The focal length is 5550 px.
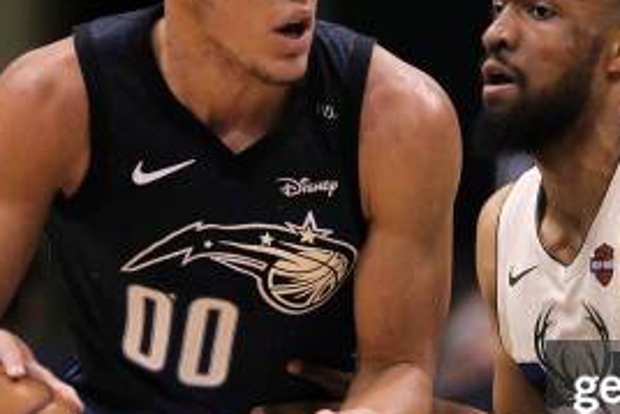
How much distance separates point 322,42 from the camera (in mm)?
11567

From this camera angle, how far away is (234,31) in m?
11.2

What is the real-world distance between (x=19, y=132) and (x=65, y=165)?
17cm

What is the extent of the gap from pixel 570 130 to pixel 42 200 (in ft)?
3.76

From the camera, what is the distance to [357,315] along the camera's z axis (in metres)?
11.4

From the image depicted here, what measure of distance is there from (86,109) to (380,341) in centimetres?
76

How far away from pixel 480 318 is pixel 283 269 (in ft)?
30.9

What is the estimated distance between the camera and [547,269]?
11.5 meters

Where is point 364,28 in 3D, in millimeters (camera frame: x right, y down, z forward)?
(235, -768, 23960)

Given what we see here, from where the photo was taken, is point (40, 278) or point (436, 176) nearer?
point (436, 176)

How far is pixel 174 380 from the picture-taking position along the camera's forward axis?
11.4 metres

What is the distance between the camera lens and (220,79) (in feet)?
37.2

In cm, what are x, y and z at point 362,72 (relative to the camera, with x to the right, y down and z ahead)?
(11, -28, 1146)

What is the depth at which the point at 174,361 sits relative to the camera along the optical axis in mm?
11388

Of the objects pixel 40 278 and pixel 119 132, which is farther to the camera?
pixel 40 278

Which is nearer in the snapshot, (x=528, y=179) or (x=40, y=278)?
(x=528, y=179)

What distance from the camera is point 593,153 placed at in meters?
11.5

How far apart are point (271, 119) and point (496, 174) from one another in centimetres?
1168

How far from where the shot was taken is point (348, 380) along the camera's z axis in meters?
11.5

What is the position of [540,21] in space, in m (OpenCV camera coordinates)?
(0.48, -0.38, 11.54)

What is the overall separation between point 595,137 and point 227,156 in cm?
78
